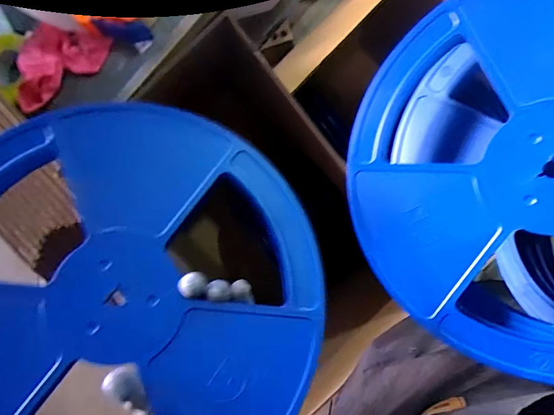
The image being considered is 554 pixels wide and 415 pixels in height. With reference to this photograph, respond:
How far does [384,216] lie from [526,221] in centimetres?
11.3

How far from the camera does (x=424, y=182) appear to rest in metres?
0.358

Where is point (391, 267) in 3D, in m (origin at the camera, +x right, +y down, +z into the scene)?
(0.106, 0.056, 0.373)

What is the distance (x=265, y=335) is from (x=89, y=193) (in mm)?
186

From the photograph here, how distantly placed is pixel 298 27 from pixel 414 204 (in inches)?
37.84

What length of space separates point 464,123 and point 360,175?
0.377ft

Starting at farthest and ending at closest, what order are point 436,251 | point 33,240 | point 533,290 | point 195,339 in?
point 33,240, point 533,290, point 436,251, point 195,339

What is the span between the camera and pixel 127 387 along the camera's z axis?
290 millimetres

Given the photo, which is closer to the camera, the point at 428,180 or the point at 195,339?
the point at 195,339

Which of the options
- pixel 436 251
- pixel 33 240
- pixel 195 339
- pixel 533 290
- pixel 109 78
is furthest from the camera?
pixel 109 78

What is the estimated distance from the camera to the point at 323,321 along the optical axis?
0.327 meters

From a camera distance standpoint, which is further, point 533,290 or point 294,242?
point 533,290

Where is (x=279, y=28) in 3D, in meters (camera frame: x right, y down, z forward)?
(0.007, -0.509, 1.139)

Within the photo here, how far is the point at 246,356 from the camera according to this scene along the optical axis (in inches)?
12.36

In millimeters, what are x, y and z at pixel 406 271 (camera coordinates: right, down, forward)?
(119, 59, 368)

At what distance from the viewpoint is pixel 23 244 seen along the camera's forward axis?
669 mm

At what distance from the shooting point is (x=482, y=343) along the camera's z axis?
33.7 cm

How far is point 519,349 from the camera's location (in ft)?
1.070

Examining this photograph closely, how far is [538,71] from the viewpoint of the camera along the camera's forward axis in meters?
0.316

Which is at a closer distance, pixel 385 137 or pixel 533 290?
pixel 385 137

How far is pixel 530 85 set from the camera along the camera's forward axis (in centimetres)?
31.8

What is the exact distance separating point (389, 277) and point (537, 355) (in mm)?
127

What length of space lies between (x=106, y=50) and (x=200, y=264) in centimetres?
56.0
